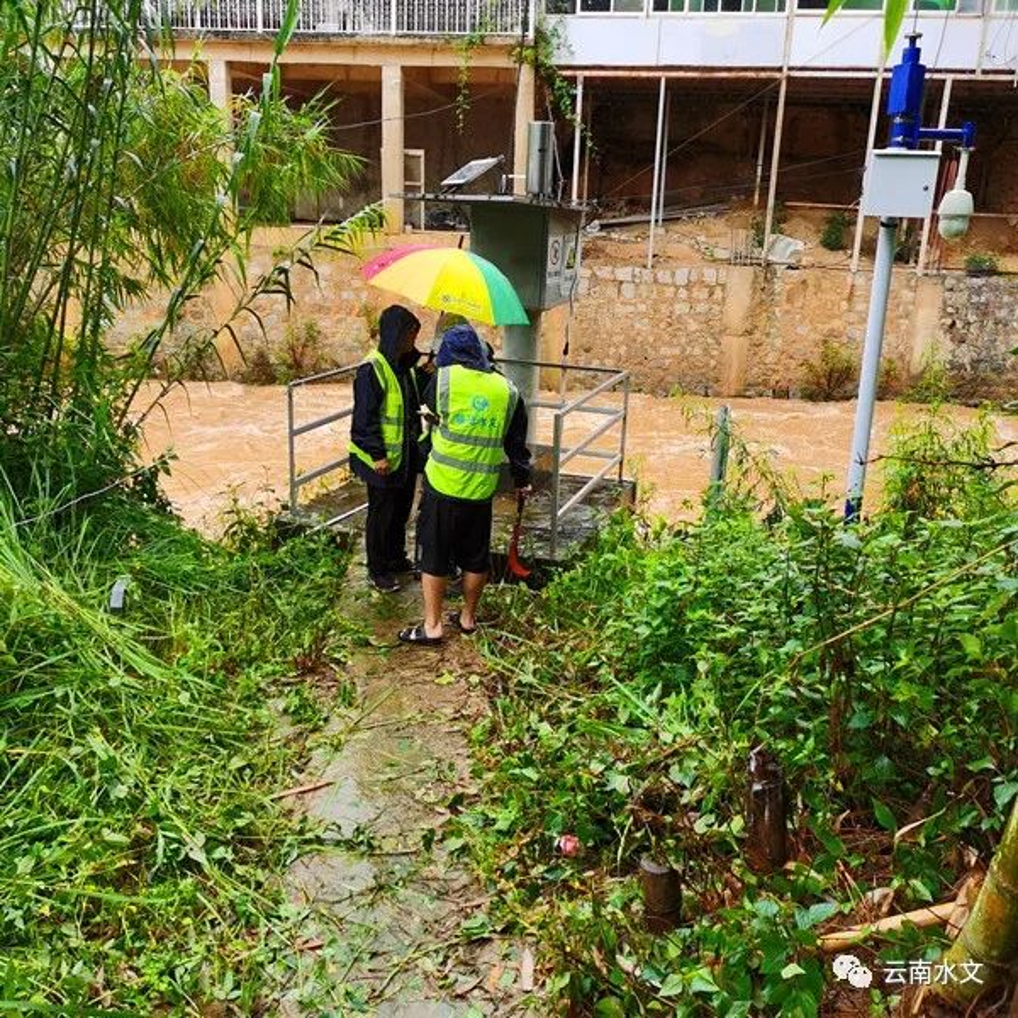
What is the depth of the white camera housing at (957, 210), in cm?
564.8
